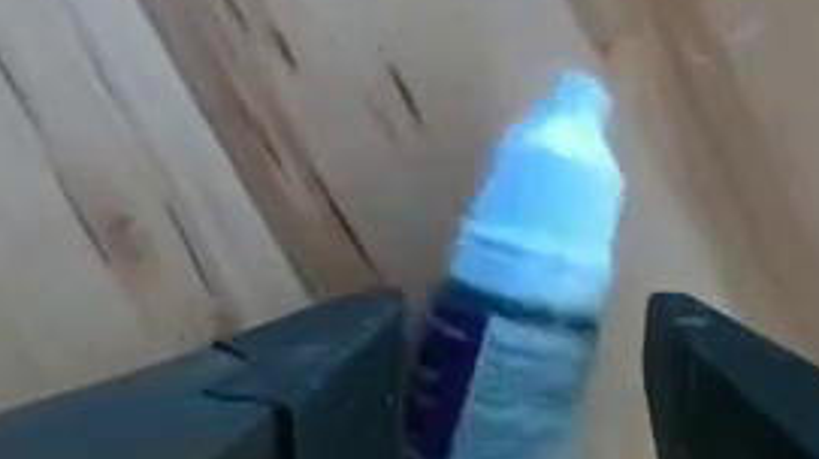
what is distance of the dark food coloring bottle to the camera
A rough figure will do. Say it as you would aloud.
ten centimetres
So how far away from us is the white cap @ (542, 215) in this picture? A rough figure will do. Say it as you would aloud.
ten centimetres
